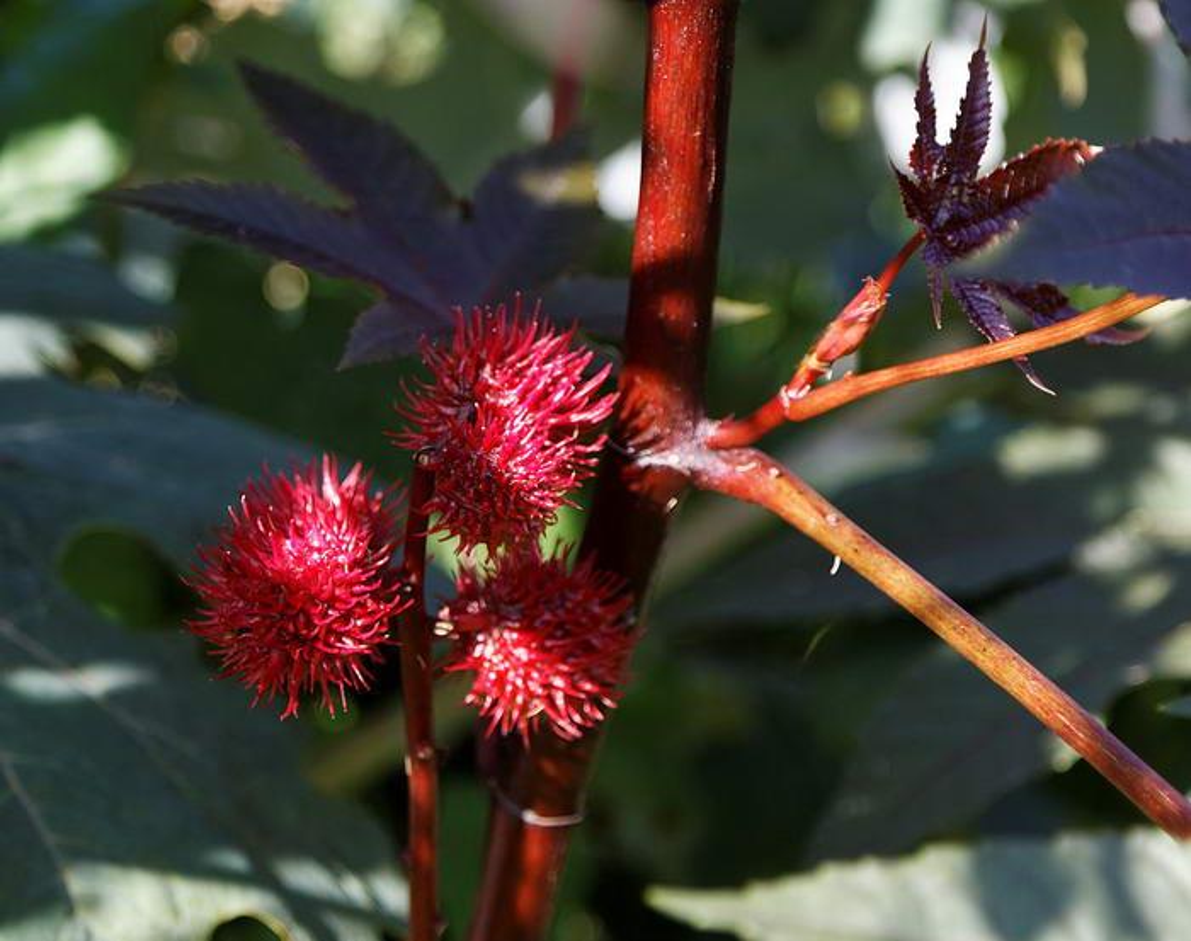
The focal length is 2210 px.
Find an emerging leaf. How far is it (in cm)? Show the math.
Pixel: (982, 208)
Opposite edges: (924, 58), (1037, 385)
Apparent size = √((1037 − 924)² + (385 − 58)²) = 346 px
Real size ≈ 4.1 cm
Distance from the camera = focal length × real size / apparent size = 2210 × 4.1 / 346 = 26.2 cm
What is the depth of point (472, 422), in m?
0.27
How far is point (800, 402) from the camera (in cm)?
27.3
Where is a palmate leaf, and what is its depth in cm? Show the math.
Pixel: (398, 218)
Opposite edges: (113, 194), (589, 245)
Apparent size = √((589 − 113)² + (245 − 194)²) = 479 px
Real size ≈ 7.3 cm
Distance from the camera = focal length × real size / apparent size = 2210 × 7.3 / 479 = 33.7 cm
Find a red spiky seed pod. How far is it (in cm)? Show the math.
Pixel: (302, 586)
Opposite edges: (281, 715), (332, 460)
Apparent size = √((332 − 281)² + (715 − 460)²) = 260 px
Real size ≈ 3.1 cm
Distance from the camera = focal length × real size / apparent size = 2210 × 3.1 / 260 = 26.4 cm
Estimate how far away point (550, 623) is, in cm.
27.6
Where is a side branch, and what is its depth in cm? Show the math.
Pixel: (921, 373)
Opposite edges: (710, 434), (1162, 298)
Apparent size = √((1162 − 710)² + (434 − 298)²) = 472 px
Real size ≈ 5.6 cm
Distance from the camera = focal length × real size / apparent size = 2210 × 5.6 / 472 = 26.2 cm
